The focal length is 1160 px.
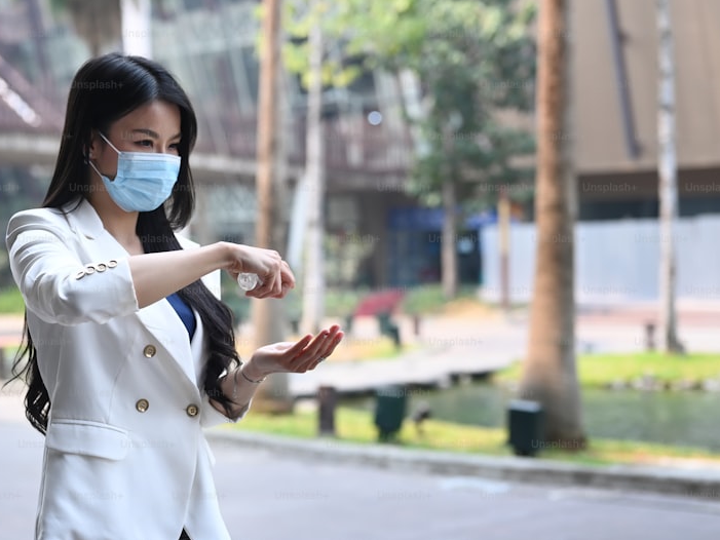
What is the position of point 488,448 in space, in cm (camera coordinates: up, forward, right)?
(-167, 1095, 120)

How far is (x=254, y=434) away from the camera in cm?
1156

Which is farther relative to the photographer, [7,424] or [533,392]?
[7,424]

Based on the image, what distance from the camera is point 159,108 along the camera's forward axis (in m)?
2.68

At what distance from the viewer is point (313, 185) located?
24.9 meters

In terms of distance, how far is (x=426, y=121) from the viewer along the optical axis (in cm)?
3230

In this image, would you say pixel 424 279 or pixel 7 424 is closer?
pixel 7 424

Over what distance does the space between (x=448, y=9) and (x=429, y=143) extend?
12.6 ft

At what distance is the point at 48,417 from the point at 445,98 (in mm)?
29654

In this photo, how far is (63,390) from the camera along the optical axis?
8.32 ft

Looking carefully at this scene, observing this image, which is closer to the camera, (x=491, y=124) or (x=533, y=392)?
(x=533, y=392)

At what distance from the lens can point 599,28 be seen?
34.5 metres

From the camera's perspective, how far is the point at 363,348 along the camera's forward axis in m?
23.9

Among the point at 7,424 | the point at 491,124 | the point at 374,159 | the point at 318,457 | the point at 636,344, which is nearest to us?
the point at 318,457

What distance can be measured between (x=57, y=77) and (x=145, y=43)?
19352 mm

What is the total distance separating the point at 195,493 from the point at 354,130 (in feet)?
128

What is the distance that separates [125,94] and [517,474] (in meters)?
7.49

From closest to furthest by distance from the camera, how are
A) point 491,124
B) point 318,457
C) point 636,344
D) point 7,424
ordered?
point 318,457 < point 7,424 < point 636,344 < point 491,124

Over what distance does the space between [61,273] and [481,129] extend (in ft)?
99.9

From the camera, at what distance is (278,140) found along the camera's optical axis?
1341cm

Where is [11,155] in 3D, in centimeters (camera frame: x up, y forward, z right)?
(272, 2714, -825)

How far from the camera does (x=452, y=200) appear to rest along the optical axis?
108ft

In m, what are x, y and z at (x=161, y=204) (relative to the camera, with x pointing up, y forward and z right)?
(0.16, 2.91, -0.50)
